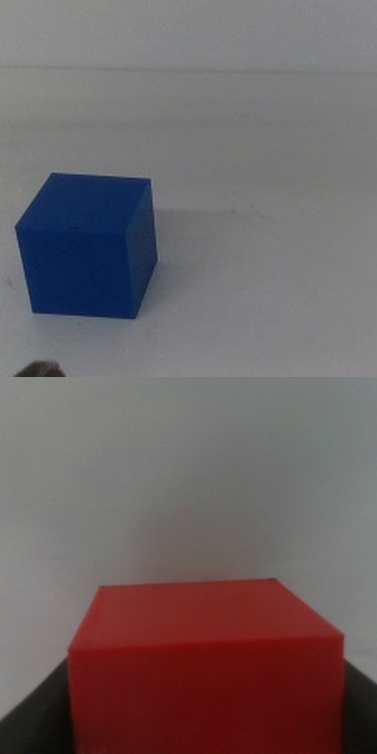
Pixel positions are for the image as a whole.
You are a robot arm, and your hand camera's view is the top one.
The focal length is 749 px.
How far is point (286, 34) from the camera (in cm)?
62.2
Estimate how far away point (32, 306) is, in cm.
36.3
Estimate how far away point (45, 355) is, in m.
0.340
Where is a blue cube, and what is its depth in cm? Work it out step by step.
Position in the image: (87, 246)
Opposite edges: (81, 316), (90, 175)
Apparent span = √((90 − 81)² + (316 − 175)²) = 141 px
True span ≈ 6.9 cm
Distance from the camera = focal length × true span ÷ apparent span = 749 × 6.9 ÷ 141 = 36.7 cm
